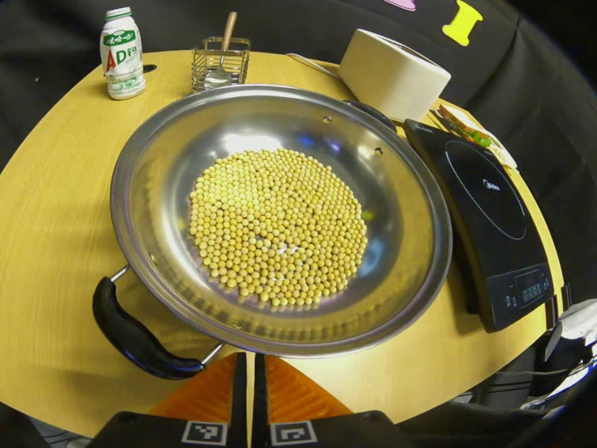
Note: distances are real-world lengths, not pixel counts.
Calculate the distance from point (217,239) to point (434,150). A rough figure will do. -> 32 centimetres
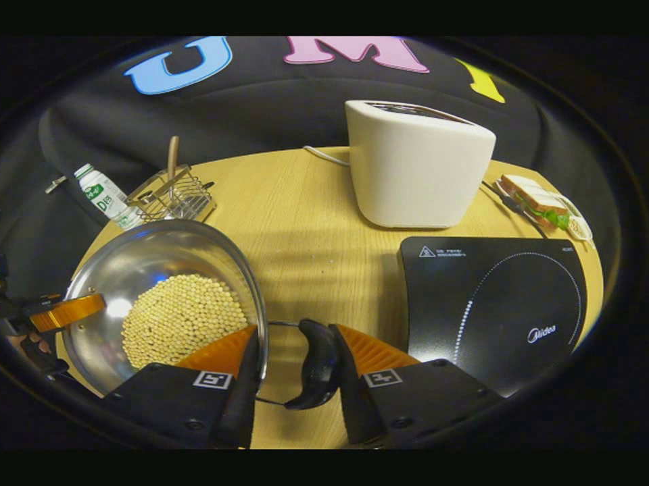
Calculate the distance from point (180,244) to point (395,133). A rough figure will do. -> 24 centimetres
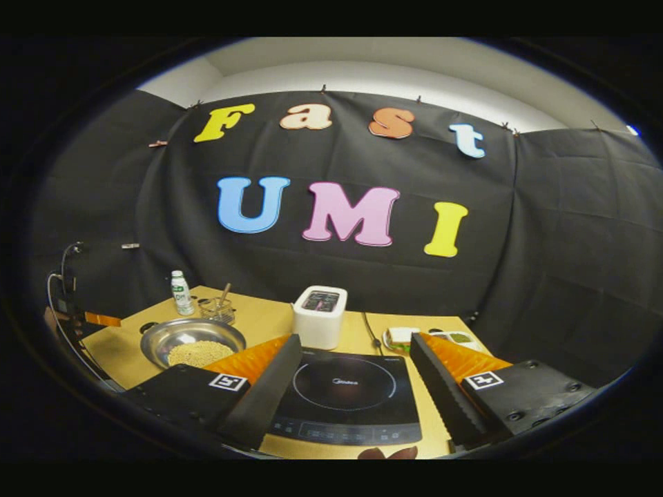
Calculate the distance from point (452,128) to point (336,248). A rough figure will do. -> 82 centimetres
